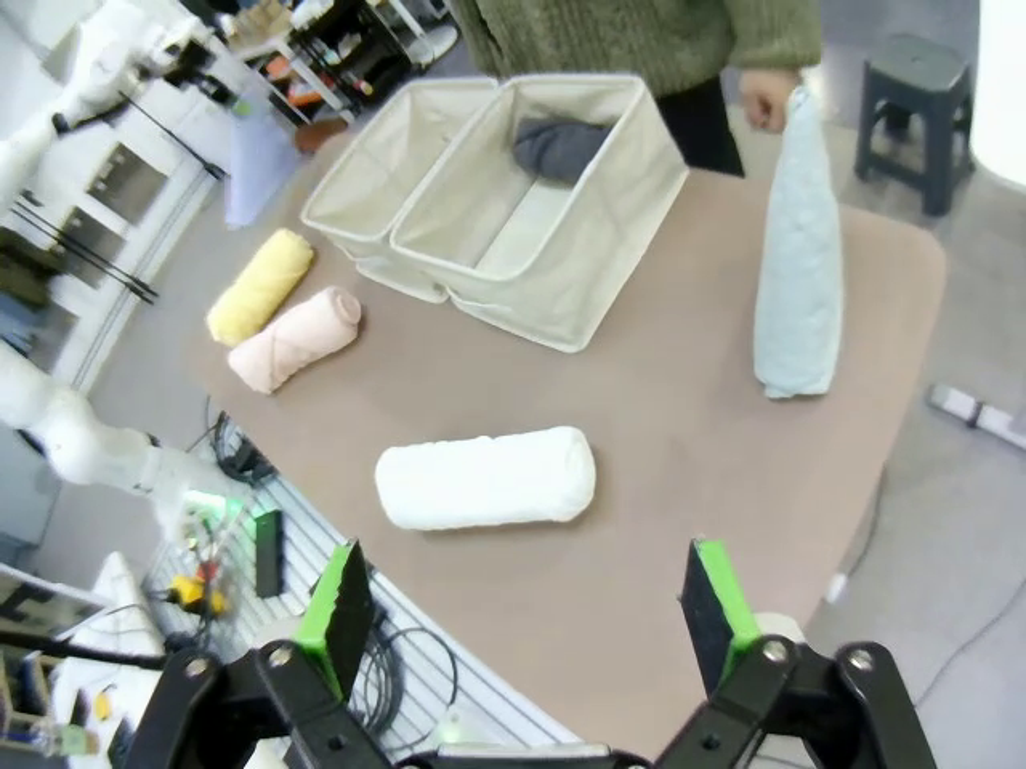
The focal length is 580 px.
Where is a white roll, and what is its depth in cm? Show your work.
Position in the image: (533, 476)
Edges: (480, 438), (491, 524)
Apparent size = √((491 - 480)² + (524 - 438)²) = 87 px
Real size ≈ 8.1 cm
Distance from the camera = focal length · real size / apparent size = 580 · 8.1 / 87 = 54.0 cm
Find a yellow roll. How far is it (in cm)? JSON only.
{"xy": [279, 265], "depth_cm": 90.1}
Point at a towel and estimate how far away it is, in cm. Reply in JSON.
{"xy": [315, 329], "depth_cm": 77.4}
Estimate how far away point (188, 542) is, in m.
0.970
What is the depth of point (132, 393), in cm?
317.2
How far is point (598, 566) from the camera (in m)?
0.522
